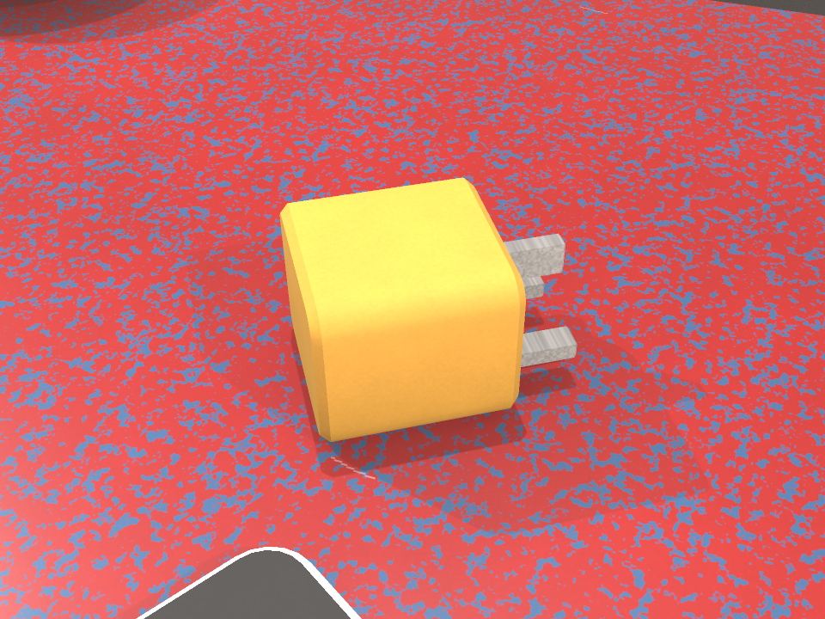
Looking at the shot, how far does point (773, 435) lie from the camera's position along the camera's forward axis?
0.23 m

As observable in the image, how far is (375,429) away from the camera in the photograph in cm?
22.2

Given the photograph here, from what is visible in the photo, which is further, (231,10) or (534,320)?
(231,10)

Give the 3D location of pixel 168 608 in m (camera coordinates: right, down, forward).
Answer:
(-0.043, 0.053, 0.186)

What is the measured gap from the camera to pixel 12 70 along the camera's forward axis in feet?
1.17

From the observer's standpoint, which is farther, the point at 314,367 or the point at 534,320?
the point at 534,320

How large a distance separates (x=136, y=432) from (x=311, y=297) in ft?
0.18

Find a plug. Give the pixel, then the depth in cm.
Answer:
(412,306), 20.5 cm

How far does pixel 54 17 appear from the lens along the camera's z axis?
1.272 feet

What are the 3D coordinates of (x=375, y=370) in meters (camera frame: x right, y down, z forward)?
(-0.007, 0.012, 0.211)

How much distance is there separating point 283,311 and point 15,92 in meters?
0.15

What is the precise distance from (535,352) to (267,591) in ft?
0.26

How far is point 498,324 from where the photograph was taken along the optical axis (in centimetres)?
21.1

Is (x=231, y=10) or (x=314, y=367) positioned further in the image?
(x=231, y=10)

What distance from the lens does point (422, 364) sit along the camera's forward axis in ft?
0.70

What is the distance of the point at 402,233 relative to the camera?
220mm

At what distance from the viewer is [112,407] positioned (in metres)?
0.23

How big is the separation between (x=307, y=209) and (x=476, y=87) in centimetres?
13.5
